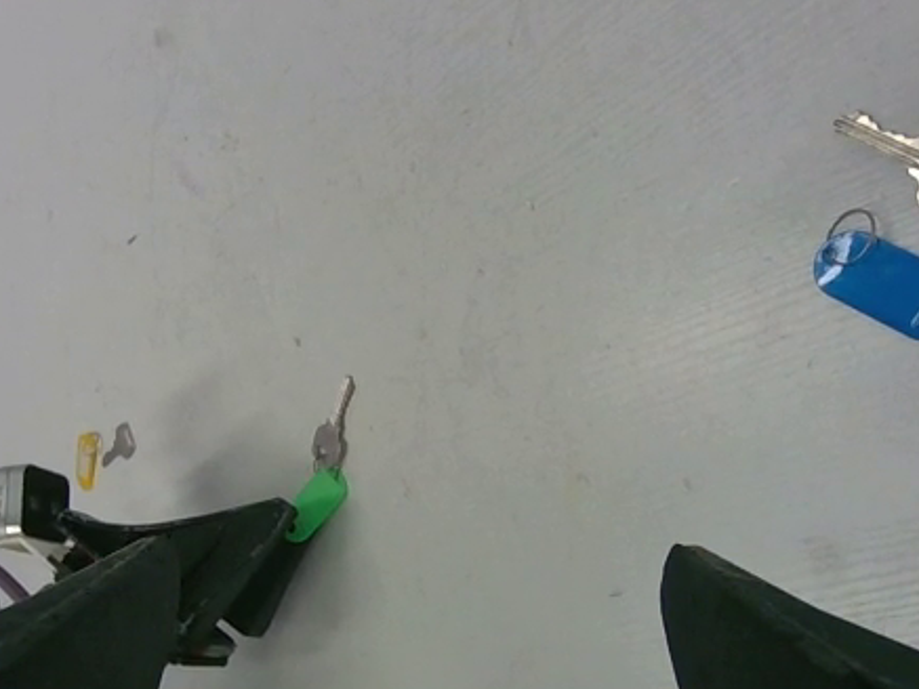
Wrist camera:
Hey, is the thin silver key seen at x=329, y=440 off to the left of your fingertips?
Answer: yes
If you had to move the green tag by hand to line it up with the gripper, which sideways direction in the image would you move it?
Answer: right
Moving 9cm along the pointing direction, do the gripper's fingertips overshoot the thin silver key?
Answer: no
